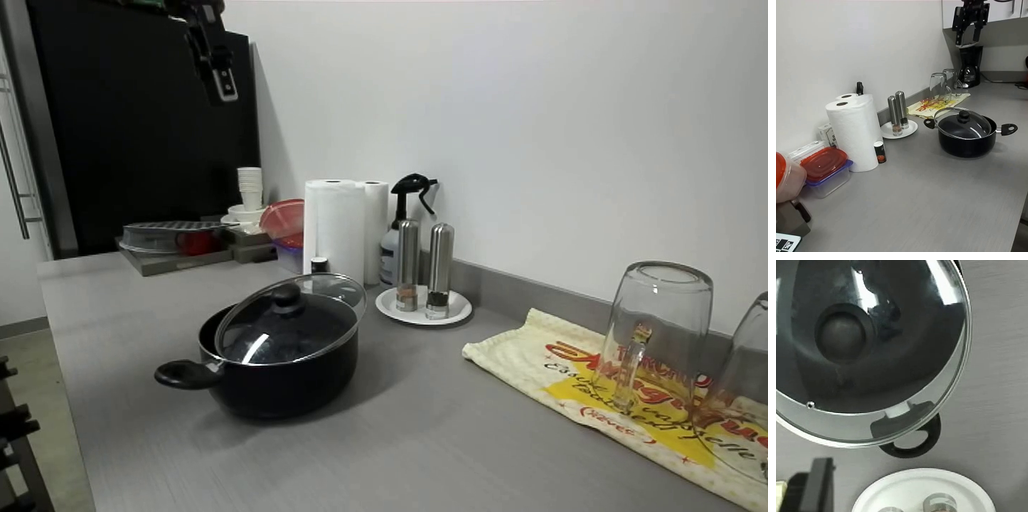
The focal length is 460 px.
How much distance separates the camera from the lid at (845, 379) (metres)? Digits only.
Answer:
0.496
Is the spot at (924, 374) in excess of 0.8 m from the lens? Return a boolean.
Answer:
False
Is the spot at (883, 373) in excess of 0.21 m from the lens? Return a boolean.
Answer:
True
Between the spot at (924, 440) and the spot at (1012, 509), which is at greater depth?
Answer:
spot at (1012, 509)
Find the depth of the spot at (1005, 387). Answer in metres. Digits only.
Answer:
0.624
